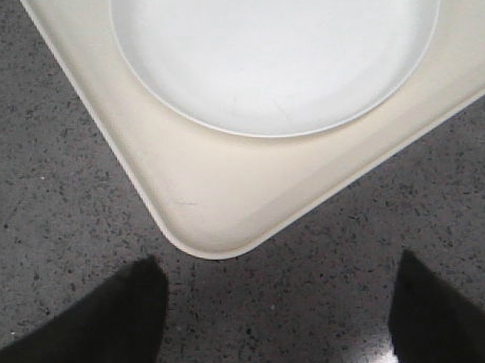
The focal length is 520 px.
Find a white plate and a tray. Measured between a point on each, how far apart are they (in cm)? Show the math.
White plate: pixel (258, 43), depth: about 30.5 cm
Tray: pixel (220, 191), depth: about 27.8 cm
Offset across the image: about 8.9 cm
Depth offset = 30.5 - 27.8 = 2.7 cm
Straight-line distance = sqrt(offset across the image^2 + depth offset^2) = sqrt(8.9^2 + 2.7^2) = 9.3 cm
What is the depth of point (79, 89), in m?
0.285
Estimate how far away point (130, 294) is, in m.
0.099
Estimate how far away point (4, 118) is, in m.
0.297
